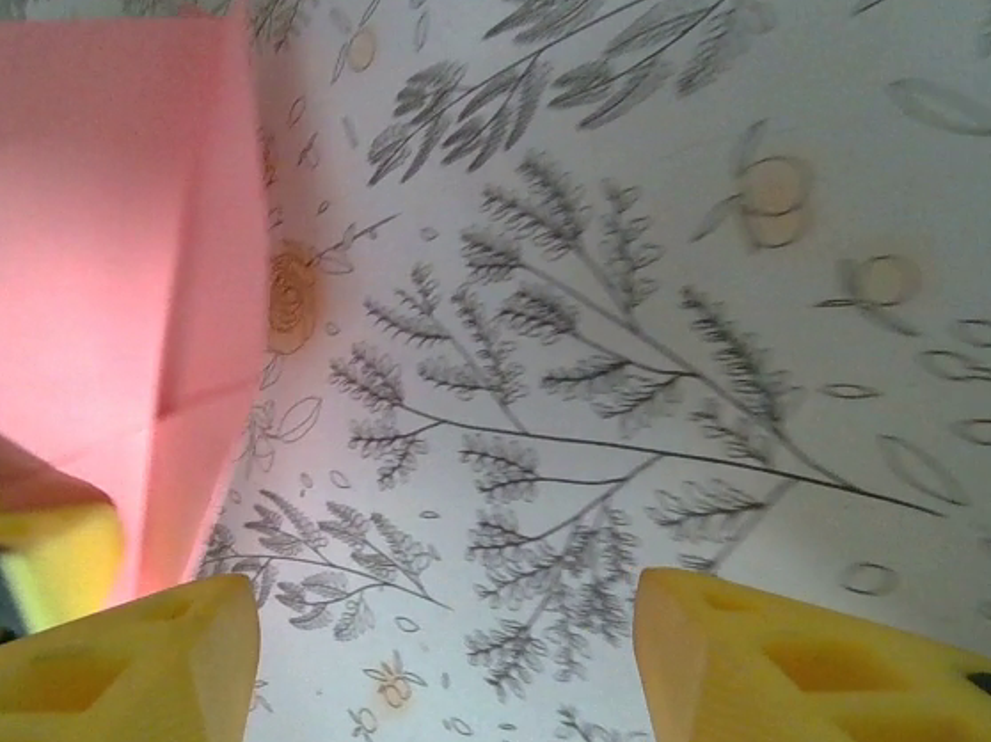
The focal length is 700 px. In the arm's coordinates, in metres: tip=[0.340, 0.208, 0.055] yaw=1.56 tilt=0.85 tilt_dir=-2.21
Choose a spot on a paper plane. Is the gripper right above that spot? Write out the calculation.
Paper plane: pixel (61, 236)
Spot straight below the gripper: (601, 543)
Offset right in the image ≈ -0.116 m
Offset up in the image ≈ 0.064 m
Image right, in the arm's axes = (cos(yaw), sin(yaw)) = (cos(1.56), sin(1.56)) = (0.011, 1.000)
Image up, in the arm's axes = (-sin(yaw), cos(yaw)) = (-1.000, 0.011)
Move = offset right × image right + offset up × image up = -0.116 × (0.011, 1.000) + 0.064 × (-1.000, 0.011) = (-0.065, -0.115) m
Target = tip + move = (0.340, 0.208) + (-0.065, -0.115) = (0.275, 0.093) m
Length of the move = √((-0.065)² + (-0.115)²) = 0.132 m
Lined up (within 0.02 m)? 0.132 ≥ 0.02, so no
